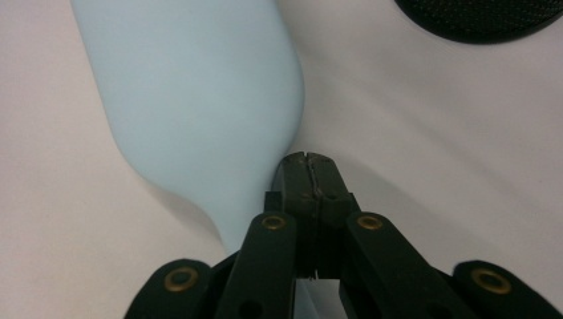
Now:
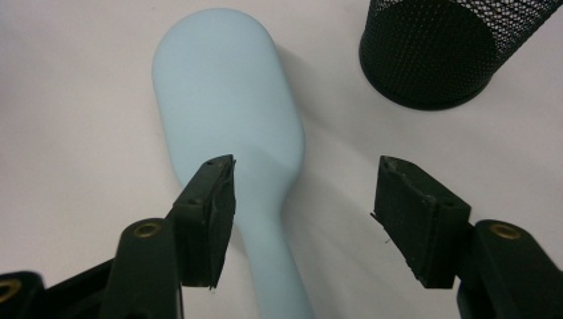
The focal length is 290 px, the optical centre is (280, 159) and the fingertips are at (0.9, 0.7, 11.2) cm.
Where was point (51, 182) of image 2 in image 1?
out of view
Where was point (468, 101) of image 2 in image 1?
[544, 28]
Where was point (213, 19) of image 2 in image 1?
out of view
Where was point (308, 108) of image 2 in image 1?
[308, 43]
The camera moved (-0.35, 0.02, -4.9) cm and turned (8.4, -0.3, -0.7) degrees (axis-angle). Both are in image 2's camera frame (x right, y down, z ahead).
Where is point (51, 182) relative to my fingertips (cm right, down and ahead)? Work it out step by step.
Match in image 1: out of view, so can't triangulate
Depth by eye ≈ 19.2 cm
Right of the camera ≈ -15.4 cm
Down from the camera ≈ 1.6 cm
From the fingertips = (right, down, depth) - fingertips = (-15.4, 1.6, 19.2) - (0.9, 0.7, 11.2) = (-16.3, 0.9, 8.0) cm
Between the fingers? no
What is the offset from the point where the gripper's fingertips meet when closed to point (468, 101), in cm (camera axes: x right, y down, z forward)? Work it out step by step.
Match in image 1: (544, 28)
Lens distortion: small
Without the rotation = (544, 28) rotated by (-8.4, 0.3, 0.7) degrees = (534, 79)
Shift in x = 534 - 468 = 66 px
Pixels from centre = 534 - 280 = 254 px
Depth = (focal length × move right - pixels from centre × move ahead) / shift = (290 × (-0.35) - 254 × (-4.9)) / 66 = (-101.5 - (-1244.6)) / 66 = 1143.1 / 66 = 17.3 cm
Right of the camera = (x - centre x) × depth / focal length = (468 - 280) × 17.3 / 290 = 11.2 cm
Down from the camera = (y - centre y) × depth / focal length = (101 - 159) × 17.3 / 290 = -3.5 cm
From the fingertips = (right, down, depth) - fingertips = (11.2, -3.5, 17.3) - (0.9, 0.7, 11.2) = (10.3, -4.2, 6.1) cm
Between the fingers? no
